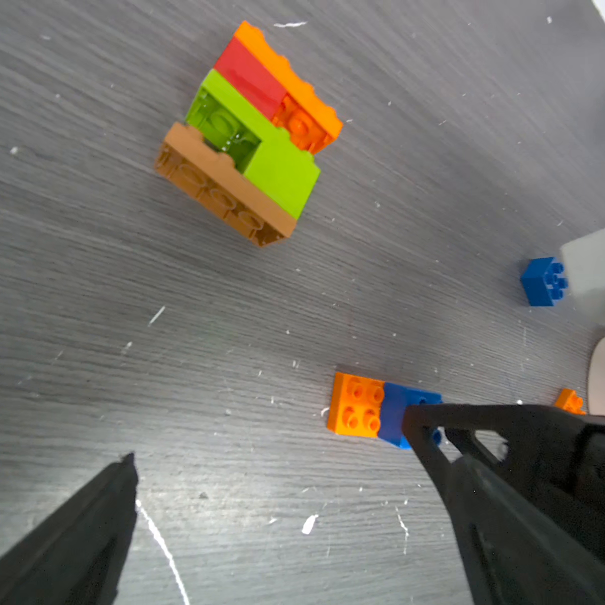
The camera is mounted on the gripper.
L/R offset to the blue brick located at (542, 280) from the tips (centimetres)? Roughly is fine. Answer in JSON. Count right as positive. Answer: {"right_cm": 23}
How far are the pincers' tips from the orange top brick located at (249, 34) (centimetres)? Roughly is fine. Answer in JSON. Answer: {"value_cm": 17}
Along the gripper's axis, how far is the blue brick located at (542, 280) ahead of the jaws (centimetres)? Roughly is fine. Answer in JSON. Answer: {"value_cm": 21}
